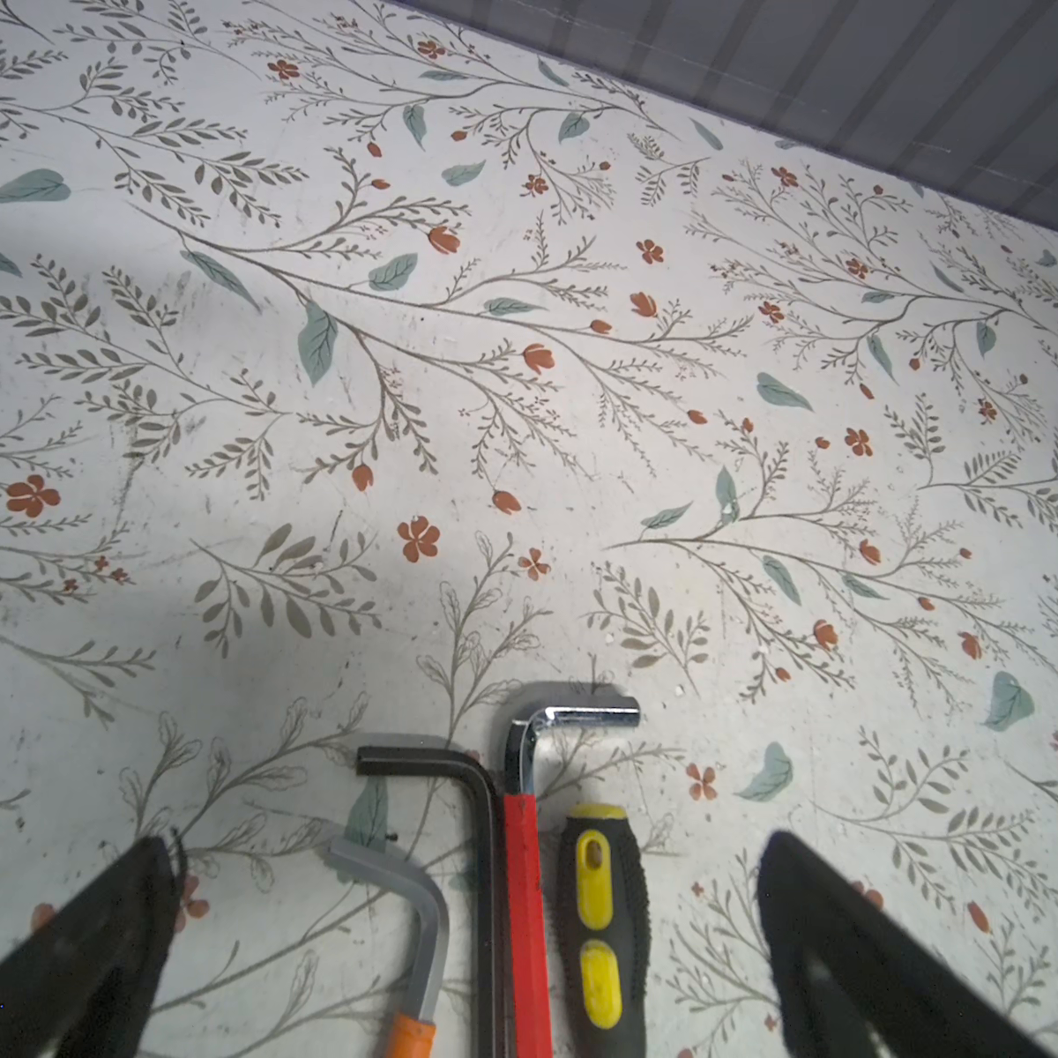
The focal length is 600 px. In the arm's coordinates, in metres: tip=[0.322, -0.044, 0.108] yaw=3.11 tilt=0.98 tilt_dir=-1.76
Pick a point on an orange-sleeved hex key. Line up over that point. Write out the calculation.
Orange-sleeved hex key: at (423, 924)
Going straight down, the gripper lands at: (392, 873)
Gap right in the picture ≈ 0.009 m
Gap up in the picture ≈ -0.012 m
Picture right, in the arm's axes = (cos(yaw), sin(yaw)) = (cos(3.11), sin(3.11)) = (-1.000, 0.032)
Picture up, in the arm's axes = (-sin(yaw), cos(yaw)) = (-0.032, -1.000)
Move = gap right · picture right + gap up · picture up = 0.009 · (-1.000, 0.032) + (-0.012) · (-0.032, -1.000) = (-0.009, 0.012) m
New position = tip + move = (0.322, -0.044) + (-0.009, 0.012) = (0.313, -0.032) m
Length of the move = √((-0.009)² + 0.012²) = 0.015 m
Already lined up (within 0.02 m)? 0.015 < 0.02, so yes
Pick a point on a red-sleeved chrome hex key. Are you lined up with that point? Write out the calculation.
Red-sleeved chrome hex key: at (524, 879)
Going straight down, the gripper lands at: (392, 873)
Gap right in the picture ≈ 0.039 m
Gap up in the picture ≈ -0.002 m
Picture right, in the arm's axes = (cos(yaw), sin(yaw)) = (cos(3.11), sin(3.11)) = (-1.000, 0.032)
Picture up, in the arm's axes = (-sin(yaw), cos(yaw)) = (-0.032, -1.000)
Move = gap right · picture right + gap up · picture up = 0.039 · (-1.000, 0.032) + (-0.002) · (-0.032, -1.000) = (-0.039, 0.003) m
New position = tip + move = (0.322, -0.044) + (-0.039, 0.003) = (0.283, -0.041) m
Length of the move = √((-0.039)² + 0.003²) = 0.039 m
Lined up (within 0.02 m)? 0.039 ≥ 0.02, so no
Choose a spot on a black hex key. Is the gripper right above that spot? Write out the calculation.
Black hex key: at (486, 838)
Going straight down, the gripper lands at: (392, 873)
Gap right in the picture ≈ 0.029 m
Gap up in the picture ≈ 0.009 m
Picture right, in the arm's axes = (cos(yaw), sin(yaw)) = (cos(3.11), sin(3.11)) = (-1.000, 0.032)
Picture up, in the arm's axes = (-sin(yaw), cos(yaw)) = (-0.032, -1.000)
Move = gap right · picture right + gap up · picture up = 0.029 · (-1.000, 0.032) + 0.009 · (-0.032, -1.000) = (-0.029, -0.008) m
New position = tip + move = (0.322, -0.044) + (-0.029, -0.008) = (0.293, -0.052) m
Length of the move = √((-0.029)² + (-0.008)²) = 0.030 m
Lined up (within 0.02 m)? 0.030 ≥ 0.02, so no
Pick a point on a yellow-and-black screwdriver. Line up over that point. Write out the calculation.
Yellow-and-black screwdriver: at (602, 915)
Going straight down, the gripper lands at: (392, 873)
Gap right in the picture ≈ 0.057 m
Gap up in the picture ≈ -0.010 m
Picture right, in the arm's axes = (cos(yaw), sin(yaw)) = (cos(3.11), sin(3.11)) = (-1.000, 0.032)
Picture up, in the arm's axes = (-sin(yaw), cos(yaw)) = (-0.032, -1.000)
Move = gap right · picture right + gap up · picture up = 0.057 · (-1.000, 0.032) + (-0.010) · (-0.032, -1.000) = (-0.057, 0.012) m
New position = tip + move = (0.322, -0.044) + (-0.057, 0.012) = (0.265, -0.032) m
Length of the move = √((-0.057)² + 0.012²) = 0.058 m
Already lined up (within 0.02 m)? 0.058 ≥ 0.02, so no
